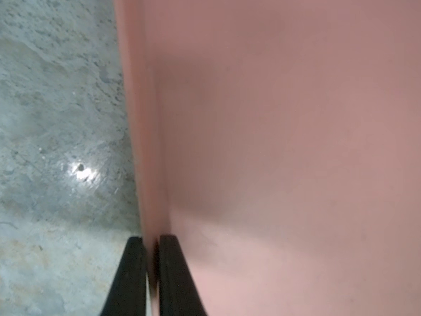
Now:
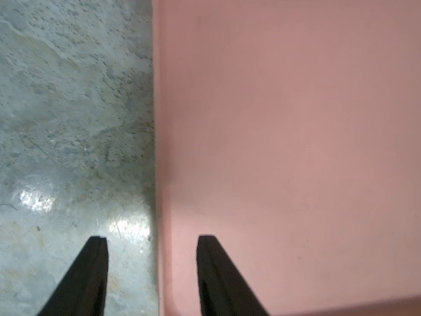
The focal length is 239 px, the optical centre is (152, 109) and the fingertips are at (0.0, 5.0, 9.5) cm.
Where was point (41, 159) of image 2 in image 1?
[35, 177]
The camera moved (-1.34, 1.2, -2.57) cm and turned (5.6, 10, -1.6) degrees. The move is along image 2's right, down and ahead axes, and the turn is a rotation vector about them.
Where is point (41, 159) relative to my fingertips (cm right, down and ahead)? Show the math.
In image 1: (35, 177)
Lens distortion: small
Corrected for the turn = (35, 177) rotated by (-5.6, -10, 1.6) degrees = (-30, 208)
Disparity in x = -30 - 41 = -71 px
Pixels from centre = -30 - 152 = -182 px
Depth = (focal length · move right - pixels from centre · move ahead) / disparity = (239 · (-1.34) - (-182) · (-2.57)) / (-71) = (-320.26 - 467.74) / (-71) = -788 / (-71) = 11.1 cm
Right of the camera = (x - centre x) · depth / focal length = (41 - 152) · 11.1 / 239 = -5.2 cm
Down from the camera = (y - centre y) · depth / focal length = (159 - 109) · 11.1 / 239 = 2.3 cm
Offset = (right, down, depth) - fingertips = (-5.2, 2.3, 11.1) - (0.0, 5.0, 9.5) = (-5.2, -2.7, 1.6) cm
Would the fingertips close on that exact spot? no
